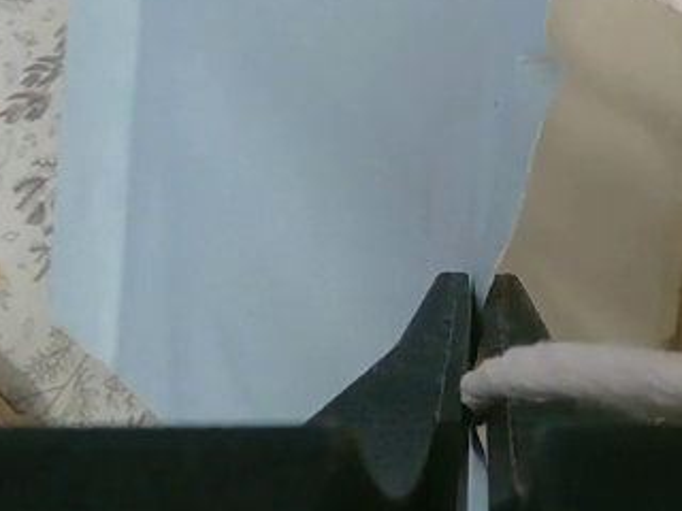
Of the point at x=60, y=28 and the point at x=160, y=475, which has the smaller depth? The point at x=160, y=475.
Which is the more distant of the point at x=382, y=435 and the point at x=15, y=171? The point at x=15, y=171.
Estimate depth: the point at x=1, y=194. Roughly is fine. 54 cm.
